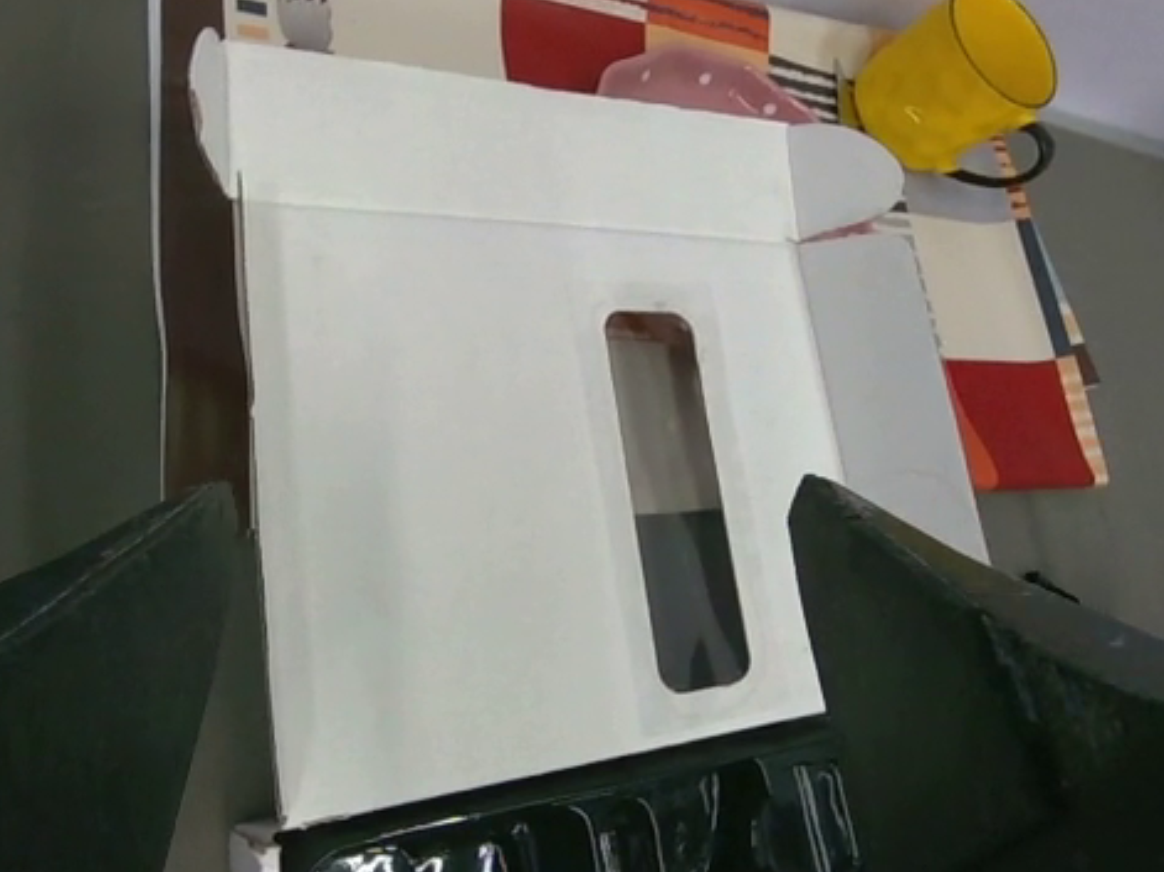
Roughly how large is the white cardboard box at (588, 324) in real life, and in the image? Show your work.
True size ≈ 25.9 cm
Edge pixels: (561, 96), (639, 748)
Size in pixels = sqrt((639 - 561)^2 + (748 - 96)^2) = 657 px
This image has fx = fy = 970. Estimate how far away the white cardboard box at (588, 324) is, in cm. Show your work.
Distance from the camera = focal length * true size / size in pixels = 970 * 25.9 / 657 = 38.2 cm
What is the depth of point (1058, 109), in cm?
75.2
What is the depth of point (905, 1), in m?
0.632
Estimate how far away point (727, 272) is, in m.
0.426
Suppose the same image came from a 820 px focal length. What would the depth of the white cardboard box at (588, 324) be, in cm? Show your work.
Distance from the camera = focal length * true size / size in pixels = 820 * 25.9 / 657 = 32.3 cm
